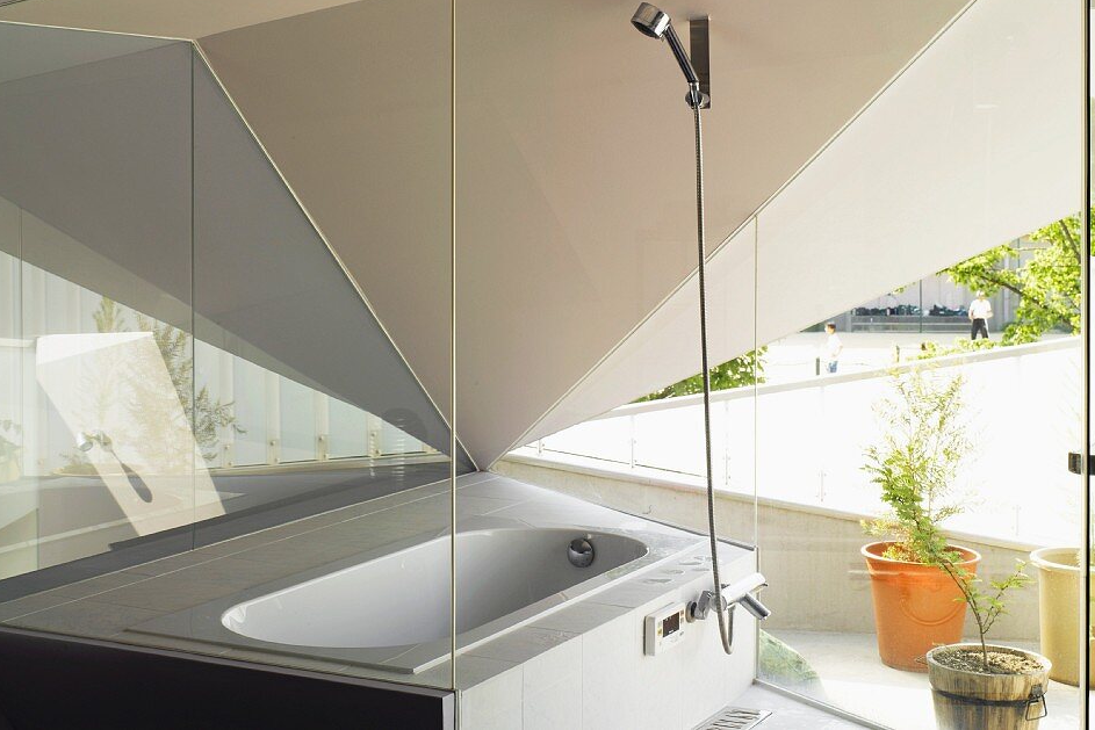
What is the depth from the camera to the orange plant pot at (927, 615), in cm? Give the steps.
Edges: (891, 541), (891, 668)
True size across the line of sight ≈ 24.0 cm
Size in the image = 668 − 541 = 127 px
Focal length ≈ 1130 px
Distance = focal length × true size / size in the image = 1130 × 24.0 / 127 = 213.5 cm
